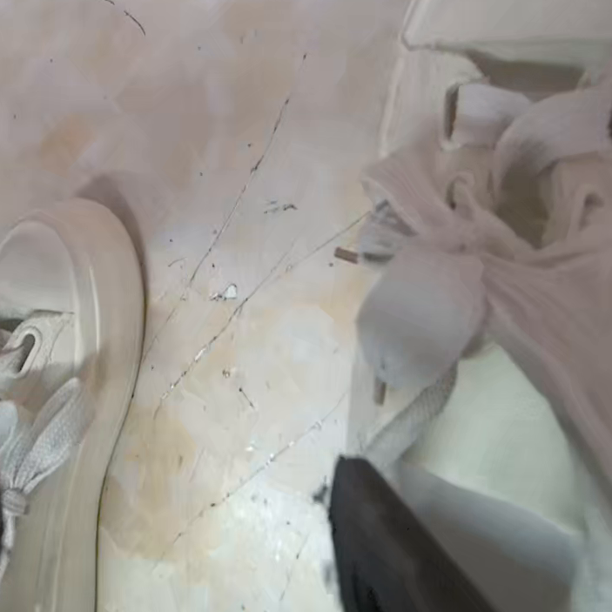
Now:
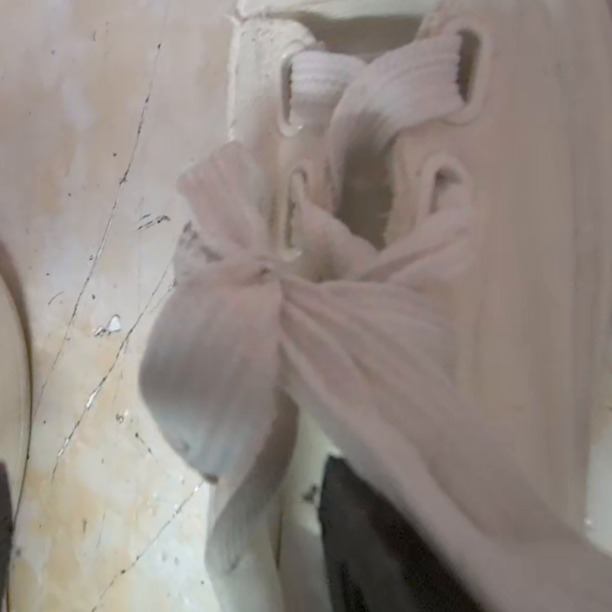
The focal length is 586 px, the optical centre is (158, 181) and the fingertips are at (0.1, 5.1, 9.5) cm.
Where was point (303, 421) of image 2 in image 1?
[467, 365]
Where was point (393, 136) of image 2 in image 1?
[553, 162]
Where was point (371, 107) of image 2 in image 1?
[535, 137]
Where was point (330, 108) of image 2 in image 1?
[497, 133]
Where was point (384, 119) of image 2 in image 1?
[545, 148]
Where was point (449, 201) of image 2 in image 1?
[597, 219]
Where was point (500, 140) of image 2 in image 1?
out of view
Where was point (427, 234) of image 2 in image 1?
[581, 241]
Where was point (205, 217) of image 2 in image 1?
[402, 200]
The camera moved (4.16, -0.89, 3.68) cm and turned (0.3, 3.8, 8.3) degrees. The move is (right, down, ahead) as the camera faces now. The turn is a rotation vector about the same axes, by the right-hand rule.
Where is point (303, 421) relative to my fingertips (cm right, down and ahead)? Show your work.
Same point in image 1: (467, 365)
Lens distortion: small
With the camera's turn undone = (467, 365) rotated by (-0.3, -3.8, -8.3) degrees = (442, 320)
Shift in x = 442 - 303 = 139 px
Pixels from centre = 442 - 158 = 284 px
Depth = (focal length × move right - pixels from centre × move ahead) / shift = (586 × 4.16 - 284 × 3.68) / 139 = (2437.76 - 1045.12) / 139 = 1392.64 / 139 = 10.0 cm
Right of the camera ≈ 2.5 cm
Down from the camera ≈ 3.8 cm
From the fingertips = (right, down, depth) - fingertips = (2.5, 3.8, 10.0) - (0.1, 5.1, 9.5) = (2.4, -1.3, 0.5) cm
Between the fingers? maybe
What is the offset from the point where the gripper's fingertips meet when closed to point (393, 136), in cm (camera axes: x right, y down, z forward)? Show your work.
Same point in image 1: (553, 162)
Lens distortion: small
With the camera's turn undone = (553, 162) rotated by (-0.3, -3.8, -8.3) degrees = (493, 114)
Shift in x = 493 - 393 = 100 px
Pixels from centre = 493 - 158 = 335 px
Depth = (focal length × move right - pixels from centre × move ahead) / shift = (586 × 4.16 - 335 × 3.68) / 100 = (2437.76 - 1232.8) / 100 = 1204.96 / 100 = 12.0 cm
Right of the camera = (x - centre x) × depth / focal length = (393 - 158) × 12.0 / 586 = 4.8 cm
Down from the camera = (y - centre y) × depth / focal length = (136 - 181) × 12.0 / 586 = -0.9 cm
From the fingertips = (right, down, depth) - fingertips = (4.8, -0.9, 12.0) - (0.1, 5.1, 9.5) = (4.7, -6.0, 2.5) cm
Between the fingers? no
